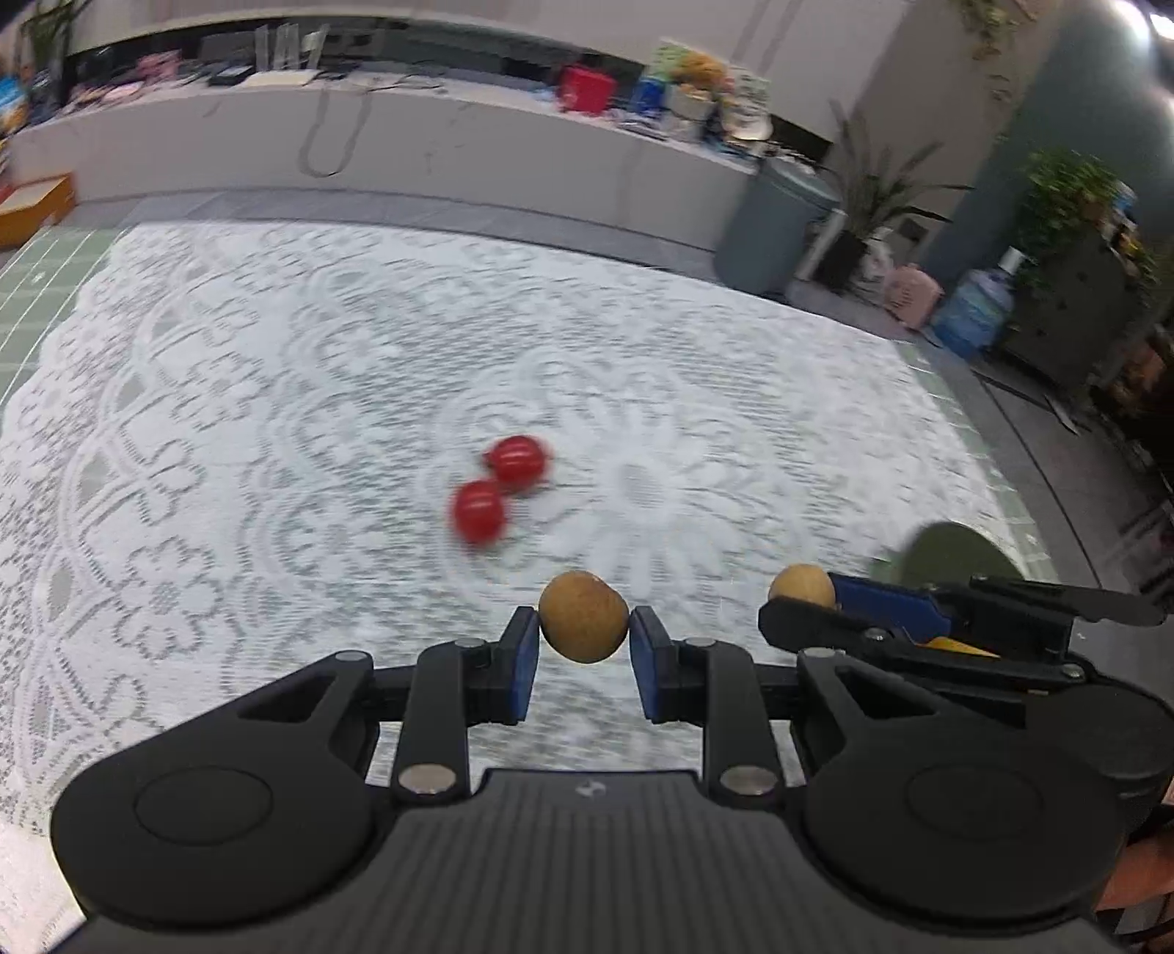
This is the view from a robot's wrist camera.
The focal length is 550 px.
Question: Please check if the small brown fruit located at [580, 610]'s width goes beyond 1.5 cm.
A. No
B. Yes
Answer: B

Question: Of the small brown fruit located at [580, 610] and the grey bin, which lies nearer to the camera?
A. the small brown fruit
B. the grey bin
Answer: A

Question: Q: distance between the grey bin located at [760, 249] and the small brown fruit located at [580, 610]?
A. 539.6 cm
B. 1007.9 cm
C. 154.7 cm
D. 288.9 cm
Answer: C

